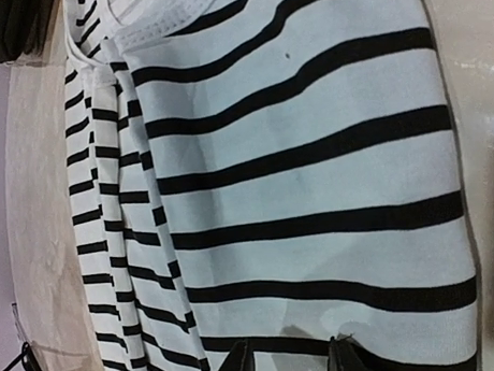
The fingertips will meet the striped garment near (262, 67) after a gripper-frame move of 0.9 cm to the left, 6.9 cm up and 5.2 cm forward.
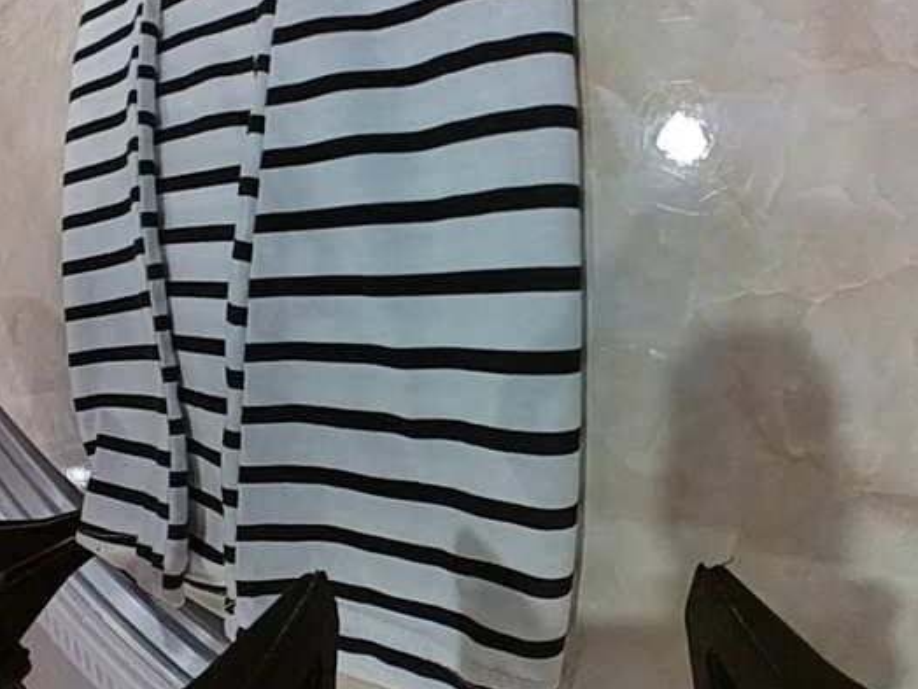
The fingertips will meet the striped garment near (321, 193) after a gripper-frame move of 5.2 cm to the left, 4.6 cm up and 9.5 cm forward.
